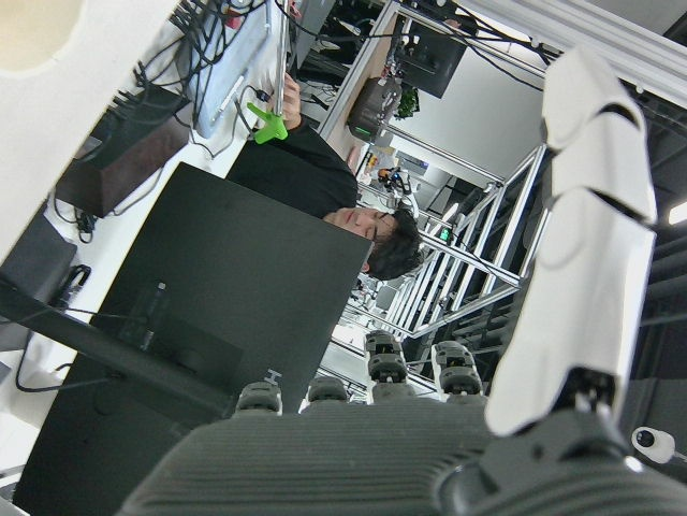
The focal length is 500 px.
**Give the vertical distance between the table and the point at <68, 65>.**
0.0 centimetres.

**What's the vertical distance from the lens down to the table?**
28.7 centimetres.

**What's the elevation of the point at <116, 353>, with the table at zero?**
11.6 centimetres.

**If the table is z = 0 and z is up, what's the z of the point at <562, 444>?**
32.8 centimetres.

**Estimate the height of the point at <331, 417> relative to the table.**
30.2 centimetres.

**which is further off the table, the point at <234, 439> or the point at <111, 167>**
The point at <234, 439>.

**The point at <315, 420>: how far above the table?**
29.9 centimetres.

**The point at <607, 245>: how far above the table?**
32.6 centimetres.

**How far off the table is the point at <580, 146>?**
32.0 centimetres.

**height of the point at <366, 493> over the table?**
31.0 centimetres.

